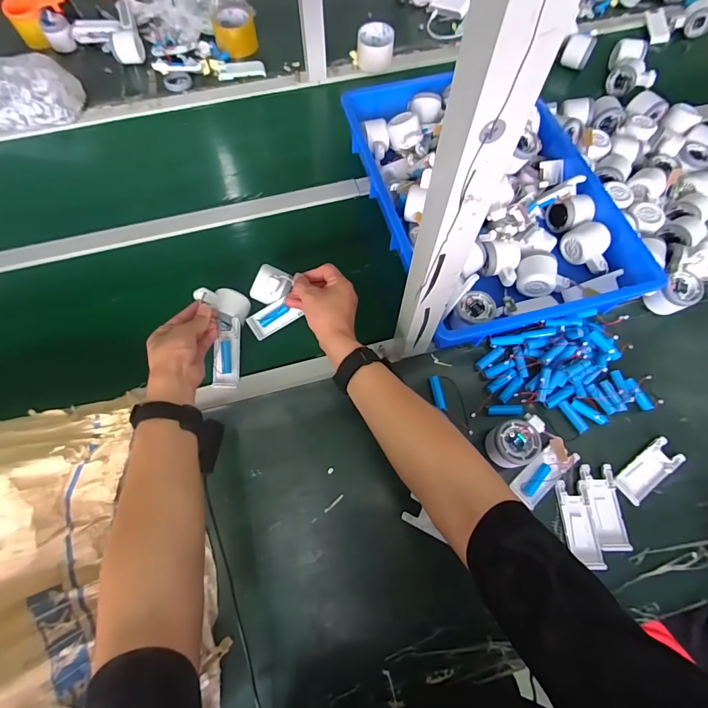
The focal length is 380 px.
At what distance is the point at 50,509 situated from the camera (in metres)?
0.41

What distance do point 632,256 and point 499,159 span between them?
48.7 cm

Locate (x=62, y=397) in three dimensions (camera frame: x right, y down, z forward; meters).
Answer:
(-0.927, 0.138, 1.209)

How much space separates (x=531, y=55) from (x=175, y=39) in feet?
3.60

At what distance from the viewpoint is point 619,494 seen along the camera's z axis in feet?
1.70

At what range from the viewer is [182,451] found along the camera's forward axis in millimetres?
410

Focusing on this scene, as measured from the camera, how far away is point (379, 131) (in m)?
0.72

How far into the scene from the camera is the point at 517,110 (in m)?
0.23

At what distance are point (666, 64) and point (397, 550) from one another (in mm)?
1427

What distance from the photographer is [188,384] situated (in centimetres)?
47.1

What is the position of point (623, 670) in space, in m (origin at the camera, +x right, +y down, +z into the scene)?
(0.170, 0.200, 0.240)

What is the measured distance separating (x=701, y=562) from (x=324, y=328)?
571 mm

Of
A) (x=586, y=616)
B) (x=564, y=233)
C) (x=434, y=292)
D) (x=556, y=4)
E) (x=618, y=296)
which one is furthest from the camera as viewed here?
(x=564, y=233)

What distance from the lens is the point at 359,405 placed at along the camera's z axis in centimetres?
47.0

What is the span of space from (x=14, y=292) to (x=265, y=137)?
823 millimetres

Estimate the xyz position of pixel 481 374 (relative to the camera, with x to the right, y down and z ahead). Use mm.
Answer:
(197, 32, 586)

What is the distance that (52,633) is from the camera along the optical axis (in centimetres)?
38.6

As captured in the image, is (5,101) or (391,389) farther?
(5,101)

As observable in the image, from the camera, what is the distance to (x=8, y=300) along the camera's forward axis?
1034mm

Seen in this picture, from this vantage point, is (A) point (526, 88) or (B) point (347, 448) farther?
(B) point (347, 448)

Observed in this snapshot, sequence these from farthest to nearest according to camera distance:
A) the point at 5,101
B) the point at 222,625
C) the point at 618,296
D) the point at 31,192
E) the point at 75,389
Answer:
the point at 75,389 > the point at 31,192 > the point at 5,101 > the point at 618,296 > the point at 222,625

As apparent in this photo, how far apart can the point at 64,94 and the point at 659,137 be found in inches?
47.35

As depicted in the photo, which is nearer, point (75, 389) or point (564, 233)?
point (564, 233)
